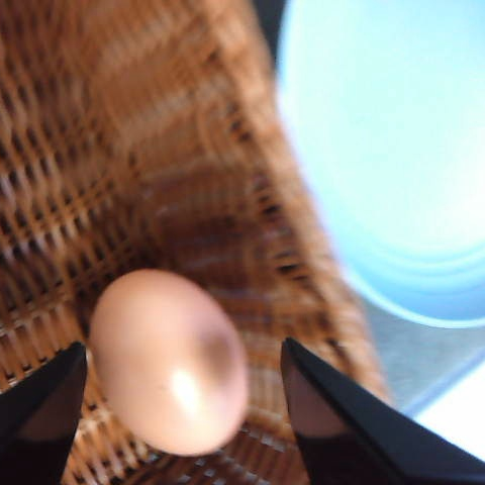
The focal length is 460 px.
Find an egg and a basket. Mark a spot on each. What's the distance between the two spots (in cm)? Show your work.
Egg: pixel (169, 360), depth ~ 12.7 cm
Basket: pixel (106, 152), depth ~ 15.6 cm
Gap in the image plane ~ 6.7 cm
Depth gap = 15.6 - 12.7 = 2.9 cm
Straight-line distance = sqrt(gap in the image plane**2 + depth gap**2) = sqrt(6.7**2 + 2.9**2) = 7.3 cm
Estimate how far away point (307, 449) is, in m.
0.105
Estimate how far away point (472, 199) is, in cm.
24.3
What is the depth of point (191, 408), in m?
0.128
